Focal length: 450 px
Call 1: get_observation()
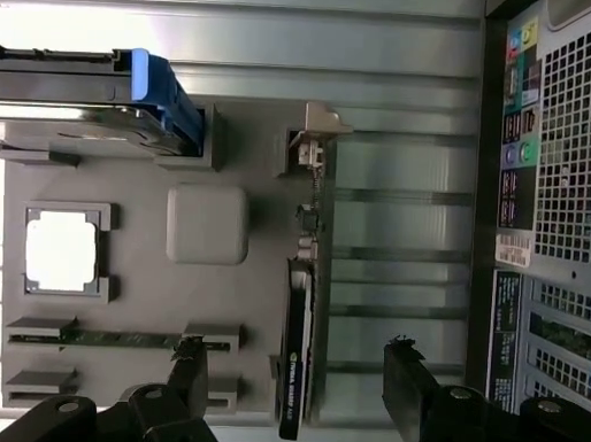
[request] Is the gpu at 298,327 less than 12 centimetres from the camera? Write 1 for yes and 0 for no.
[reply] 0
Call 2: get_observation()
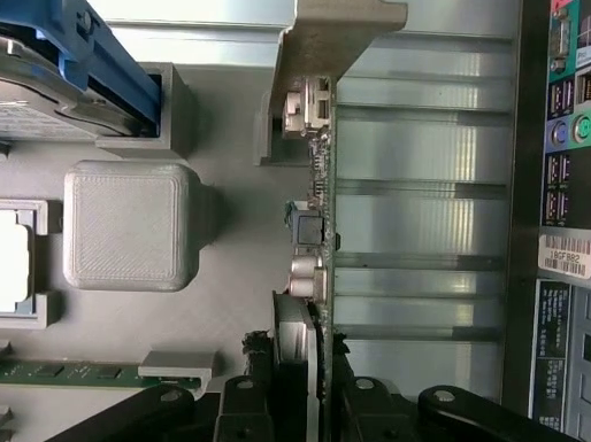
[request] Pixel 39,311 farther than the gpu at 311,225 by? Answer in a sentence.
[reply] The difference in camera distance, pixel 39,311 minus the gpu at 311,225, is 8.2 centimetres.
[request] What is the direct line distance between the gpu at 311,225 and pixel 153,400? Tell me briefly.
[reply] Straight-line distance, the gpu at 311,225 to pixel 153,400: 6.6 centimetres.
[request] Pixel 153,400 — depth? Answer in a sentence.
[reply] In this image, the depth of pixel 153,400 is roughly 9.8 centimetres.
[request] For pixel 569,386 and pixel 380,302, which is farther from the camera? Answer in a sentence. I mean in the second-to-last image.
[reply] For pixel 569,386 versus pixel 380,302, the deeper object is pixel 380,302.
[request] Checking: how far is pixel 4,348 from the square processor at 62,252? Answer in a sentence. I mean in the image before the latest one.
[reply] Measured point to point, pixel 4,348 and the square processor at 62,252 are 6.7 centimetres apart.
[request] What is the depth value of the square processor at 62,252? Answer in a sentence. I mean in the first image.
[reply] In camera coordinates, the square processor at 62,252 has a depth of 27.5 centimetres.
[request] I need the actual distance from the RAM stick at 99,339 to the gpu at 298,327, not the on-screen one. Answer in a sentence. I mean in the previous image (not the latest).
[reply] As the crow flies, the RAM stick at 99,339 to the gpu at 298,327 is 13.6 centimetres.
